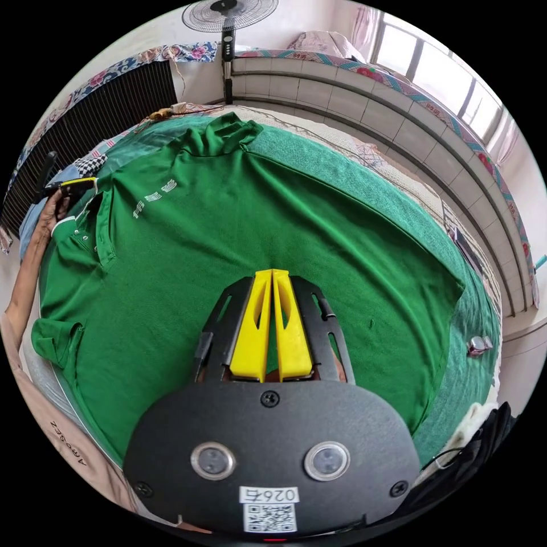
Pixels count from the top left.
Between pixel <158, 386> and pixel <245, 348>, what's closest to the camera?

pixel <245, 348>

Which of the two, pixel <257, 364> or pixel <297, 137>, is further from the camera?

pixel <297, 137>

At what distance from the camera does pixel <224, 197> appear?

230 millimetres

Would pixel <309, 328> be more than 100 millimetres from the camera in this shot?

no

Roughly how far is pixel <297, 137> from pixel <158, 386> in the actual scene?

539 millimetres

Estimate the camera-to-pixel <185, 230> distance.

209 millimetres

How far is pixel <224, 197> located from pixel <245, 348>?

236 millimetres

